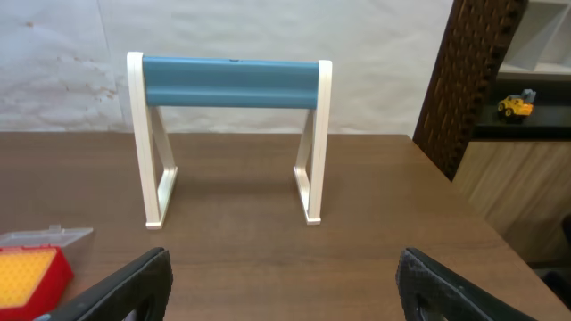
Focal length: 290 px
Query: Which way is the stand at (230, 82) from the fingertips, left or right, and how far?
1. 8.8 cm to the right 2. 8.8 cm to the left
Result: 2. 8.8 cm to the left
Query: With 50 cm more along my pointing direction, would I still be short of the stand at (230, 82)?
1. Yes 2. No
Result: 2. No
Query: How far does the TCP still need to travel forward to reach the level of the tip box at (31, 267)?
1. 38.7 cm 2. 18.3 cm
Result: 2. 18.3 cm
Query: How far do the fingertips need to slide left or right to match up with the tip box at (31, 267)?
1. 32.6 cm to the left 2. 32.6 cm to the right
Result: 1. 32.6 cm to the left
Query: In the end effector frame, what up/down move lines me up with the tip box at (31, 267)?
1. 22.1 cm up 2. 22.1 cm down
Result: 2. 22.1 cm down
